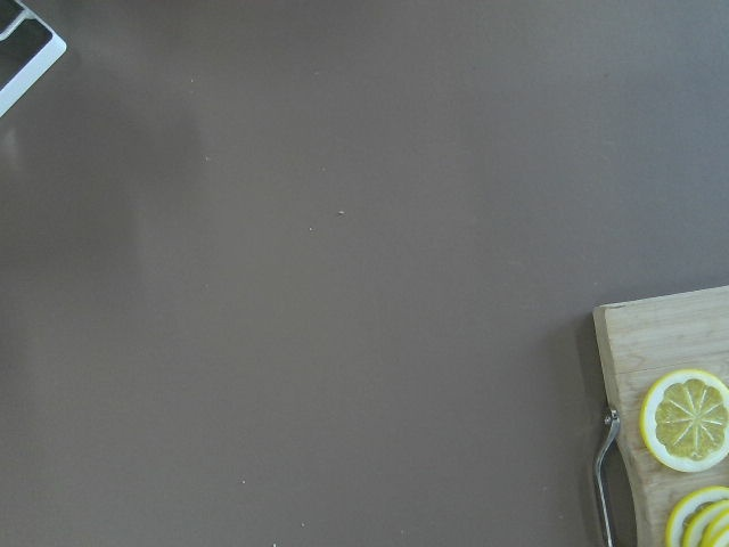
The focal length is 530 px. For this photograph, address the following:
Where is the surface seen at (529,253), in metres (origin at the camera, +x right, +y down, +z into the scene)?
(0.104, -0.015, 0.335)

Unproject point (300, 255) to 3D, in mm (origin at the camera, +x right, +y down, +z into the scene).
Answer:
(-40, -13, 330)

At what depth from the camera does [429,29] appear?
0.347 metres

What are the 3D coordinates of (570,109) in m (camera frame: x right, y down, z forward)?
(0.133, -0.109, 0.345)

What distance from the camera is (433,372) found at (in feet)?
1.071

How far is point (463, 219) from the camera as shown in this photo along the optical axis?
1.102 feet

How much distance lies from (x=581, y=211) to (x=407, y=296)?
125 mm

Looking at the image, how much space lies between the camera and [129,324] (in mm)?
323

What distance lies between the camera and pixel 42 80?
335mm

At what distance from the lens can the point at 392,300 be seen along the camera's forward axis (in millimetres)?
330

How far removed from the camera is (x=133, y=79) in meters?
0.337

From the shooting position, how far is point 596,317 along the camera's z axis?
12.81 inches

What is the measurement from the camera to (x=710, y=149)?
345mm

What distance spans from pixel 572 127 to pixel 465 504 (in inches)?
9.73

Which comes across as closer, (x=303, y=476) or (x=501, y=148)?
(x=303, y=476)

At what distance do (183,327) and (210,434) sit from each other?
0.067 meters

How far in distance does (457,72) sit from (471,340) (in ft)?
0.568

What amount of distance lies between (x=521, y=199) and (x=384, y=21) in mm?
147

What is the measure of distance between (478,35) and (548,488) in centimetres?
29.0
